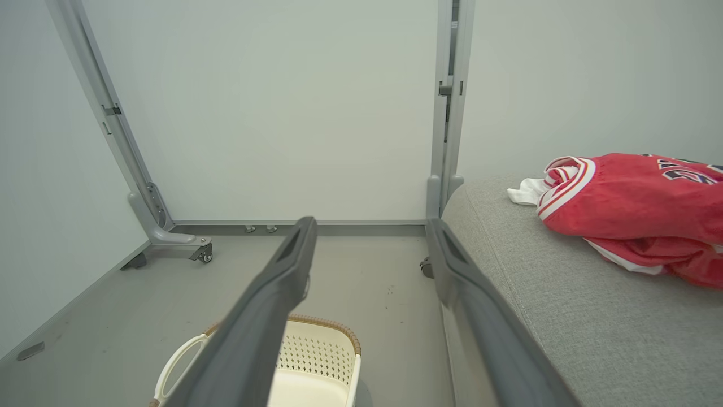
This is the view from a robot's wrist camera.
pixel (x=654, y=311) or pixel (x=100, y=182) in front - pixel (x=654, y=311)
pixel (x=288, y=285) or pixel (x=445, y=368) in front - pixel (x=288, y=285)
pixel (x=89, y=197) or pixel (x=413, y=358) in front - pixel (x=413, y=358)
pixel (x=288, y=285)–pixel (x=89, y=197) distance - 96.0 centimetres
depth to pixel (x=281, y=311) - 7.6 centimetres
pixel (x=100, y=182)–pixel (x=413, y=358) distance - 93.8 centimetres
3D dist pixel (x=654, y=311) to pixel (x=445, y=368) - 40.6 centimetres
